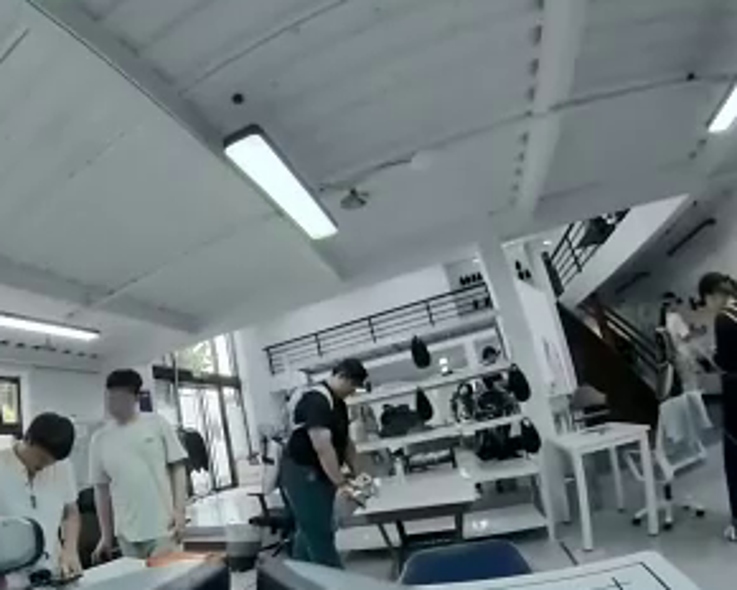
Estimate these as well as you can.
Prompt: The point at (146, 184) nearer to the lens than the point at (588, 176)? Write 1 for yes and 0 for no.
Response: 1

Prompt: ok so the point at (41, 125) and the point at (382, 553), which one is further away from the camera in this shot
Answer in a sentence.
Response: The point at (382, 553) is deeper.

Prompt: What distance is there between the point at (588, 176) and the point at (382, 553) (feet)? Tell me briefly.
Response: 12.4ft or so.

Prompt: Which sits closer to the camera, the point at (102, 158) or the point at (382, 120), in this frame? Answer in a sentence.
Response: It's the point at (102, 158).

